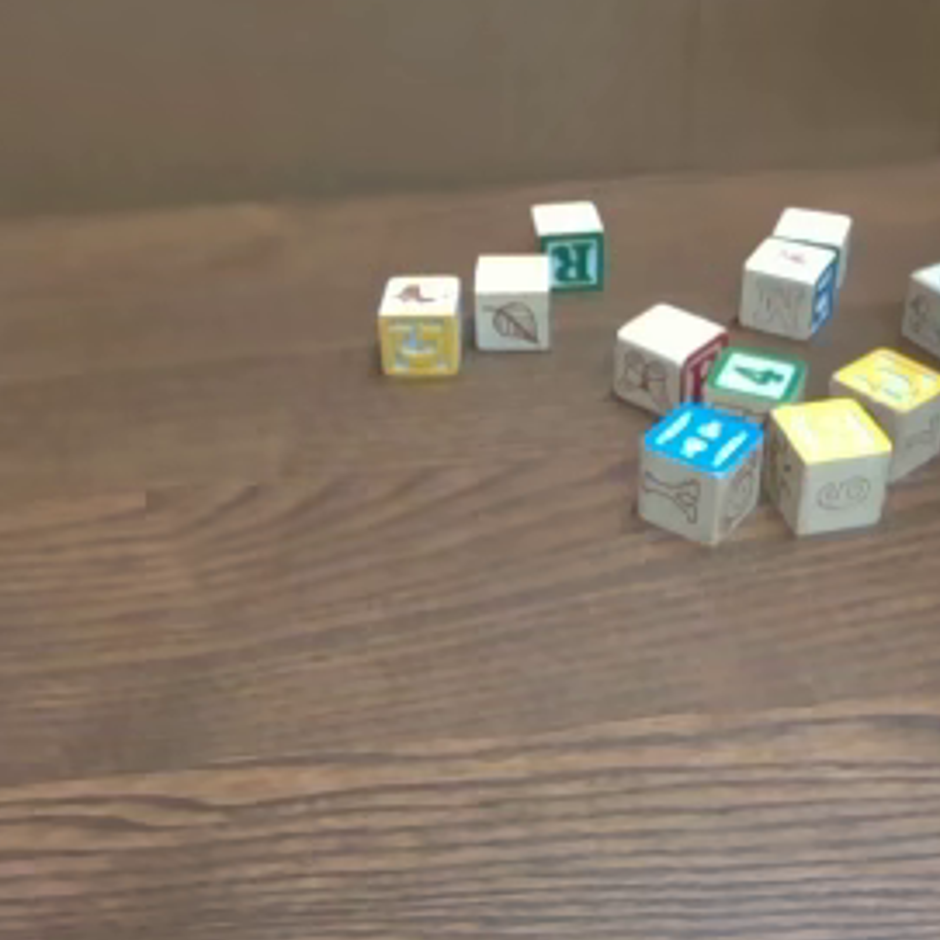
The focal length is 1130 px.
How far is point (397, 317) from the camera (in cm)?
44.4
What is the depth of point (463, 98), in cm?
61.5
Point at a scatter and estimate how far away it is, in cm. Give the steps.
Pixel: (698, 445)
Opposite edges: (694, 539), (704, 407)
Apparent size = √((704 − 694)² + (539 − 407)²) = 132 px
Real size ≈ 4.2 cm
Distance from the camera = focal length × real size / apparent size = 1130 × 4.2 / 132 = 36.0 cm
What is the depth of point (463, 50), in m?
0.601
